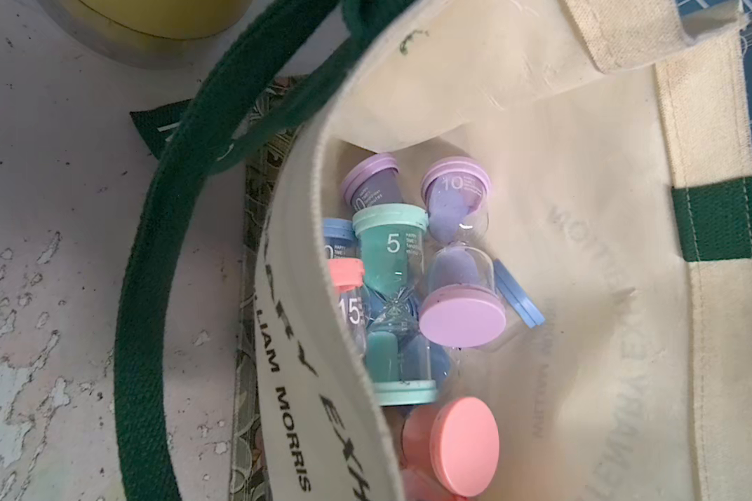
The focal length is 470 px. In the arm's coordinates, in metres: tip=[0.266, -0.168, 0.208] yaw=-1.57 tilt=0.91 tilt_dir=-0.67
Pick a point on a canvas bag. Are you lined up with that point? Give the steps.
Canvas bag: at (543, 68)
Spot straight below the gripper: (171, 394)
Gap right in the image ≈ 0.086 m
Gap up in the image ≈ 0.127 m
Image right, in the arm's axes = (cos(yaw), sin(yaw)) = (cos(-1.57), sin(-1.57)) = (0.001, -1.000)
Image up, in the arm's axes = (-sin(yaw), cos(yaw)) = (1.000, 0.001)
Move = gap right × image right + gap up × image up = 0.086 × (0.001, -1.000) + 0.127 × (1.000, 0.001) = (0.127, -0.086) m
New position = tip + move = (0.266, -0.168) + (0.127, -0.086) = (0.393, -0.254) m
Distance to move = √(0.127² + (-0.086)²) = 0.153 m
Lined up (within 0.02 m)? 0.153 ≥ 0.02, so no
